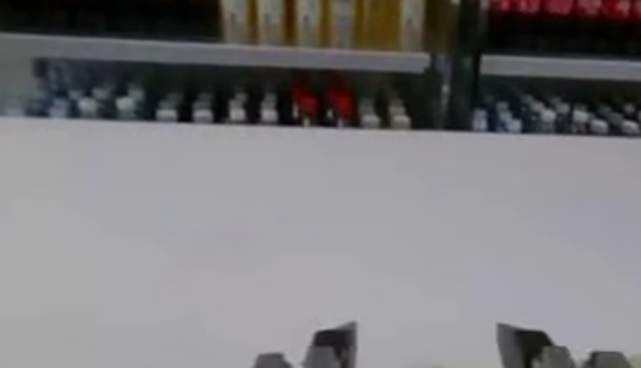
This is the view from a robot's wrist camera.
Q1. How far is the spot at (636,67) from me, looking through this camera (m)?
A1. The camera is 1.310 metres from the spot at (636,67).

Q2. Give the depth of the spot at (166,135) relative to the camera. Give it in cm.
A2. Close to 56.4 centimetres.

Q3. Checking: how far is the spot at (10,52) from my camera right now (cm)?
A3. That's 124.7 centimetres.

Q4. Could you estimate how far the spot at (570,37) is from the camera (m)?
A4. I'd say 1.317 metres.

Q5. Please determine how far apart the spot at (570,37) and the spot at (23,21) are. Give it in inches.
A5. The distance is about 44.8 inches.

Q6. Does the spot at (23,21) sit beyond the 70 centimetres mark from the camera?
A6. yep

